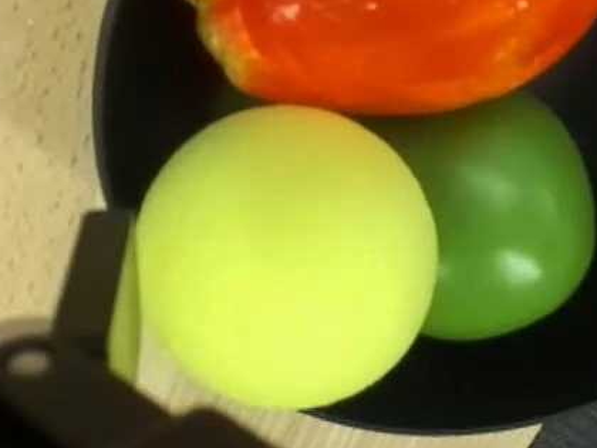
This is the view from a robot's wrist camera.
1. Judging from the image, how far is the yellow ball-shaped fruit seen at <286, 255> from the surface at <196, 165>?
2.4 cm
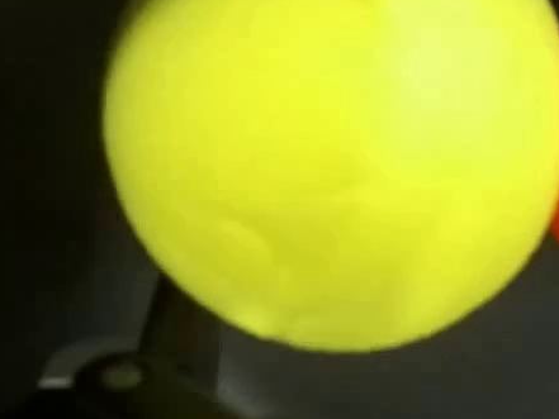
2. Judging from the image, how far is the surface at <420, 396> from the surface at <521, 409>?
2.1 cm
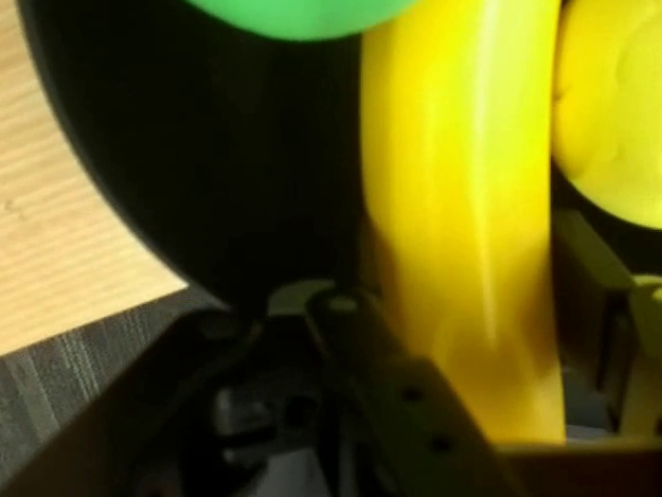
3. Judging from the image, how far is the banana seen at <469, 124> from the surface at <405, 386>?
5.5 cm
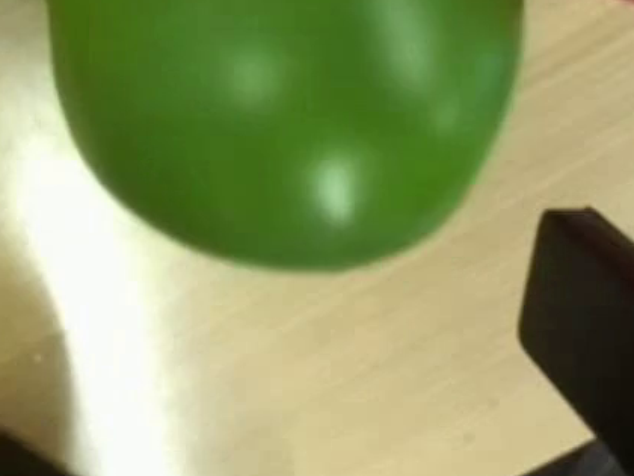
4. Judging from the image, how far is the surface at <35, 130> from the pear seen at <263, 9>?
7.2 cm
